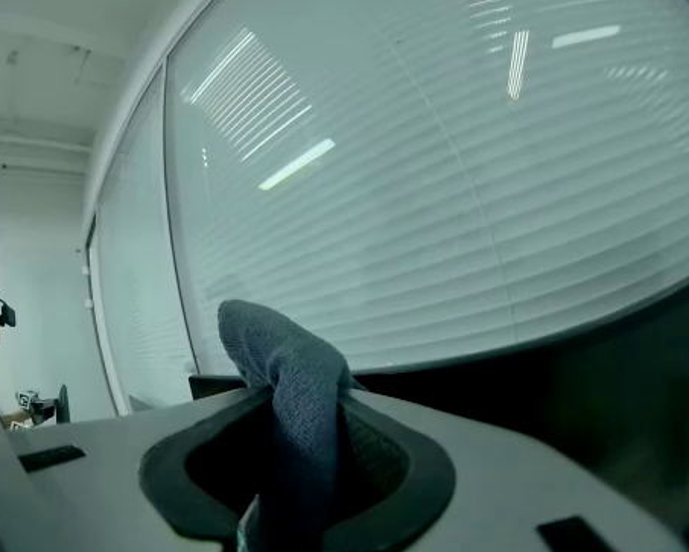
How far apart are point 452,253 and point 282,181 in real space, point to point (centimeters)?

28.3

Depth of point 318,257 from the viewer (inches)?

13.4

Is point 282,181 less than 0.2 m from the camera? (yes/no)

no

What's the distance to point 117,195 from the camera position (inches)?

32.8

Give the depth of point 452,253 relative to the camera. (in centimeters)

26.4

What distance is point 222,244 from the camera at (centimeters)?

43.9

